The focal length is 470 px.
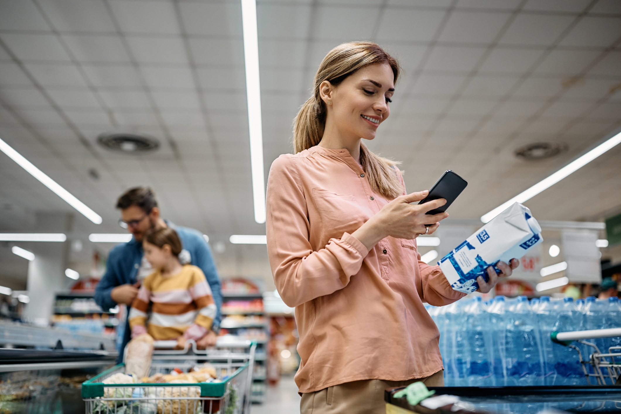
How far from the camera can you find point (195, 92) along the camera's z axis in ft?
20.4

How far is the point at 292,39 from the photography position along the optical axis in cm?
511

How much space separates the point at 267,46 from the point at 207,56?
2.39ft

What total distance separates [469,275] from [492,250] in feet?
0.29

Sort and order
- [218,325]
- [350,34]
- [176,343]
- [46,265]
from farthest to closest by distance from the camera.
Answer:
1. [46,265]
2. [350,34]
3. [218,325]
4. [176,343]

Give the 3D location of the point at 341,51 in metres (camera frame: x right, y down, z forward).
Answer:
(0.09, -0.46, 1.39)

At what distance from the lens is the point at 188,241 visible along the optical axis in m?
3.07

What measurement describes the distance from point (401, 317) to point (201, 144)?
7.10 meters

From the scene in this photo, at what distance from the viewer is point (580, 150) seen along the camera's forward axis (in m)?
7.97

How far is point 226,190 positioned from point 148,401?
880cm

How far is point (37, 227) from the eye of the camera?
11.3 m

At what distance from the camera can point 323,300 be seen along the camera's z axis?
1.19 m

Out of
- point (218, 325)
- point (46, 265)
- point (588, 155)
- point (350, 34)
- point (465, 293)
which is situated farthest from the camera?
point (46, 265)

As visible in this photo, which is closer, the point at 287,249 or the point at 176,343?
the point at 287,249

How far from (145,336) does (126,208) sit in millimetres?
1003

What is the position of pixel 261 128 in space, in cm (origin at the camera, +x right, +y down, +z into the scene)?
(-75, -120, 719)

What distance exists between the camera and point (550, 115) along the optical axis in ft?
22.1

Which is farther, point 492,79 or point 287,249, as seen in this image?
point 492,79

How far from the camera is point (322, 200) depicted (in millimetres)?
1261

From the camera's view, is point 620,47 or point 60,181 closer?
point 620,47

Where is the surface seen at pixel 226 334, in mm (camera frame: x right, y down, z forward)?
(-2018, 3066, 11297)

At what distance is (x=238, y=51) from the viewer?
17.3ft

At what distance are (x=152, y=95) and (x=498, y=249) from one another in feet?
19.6
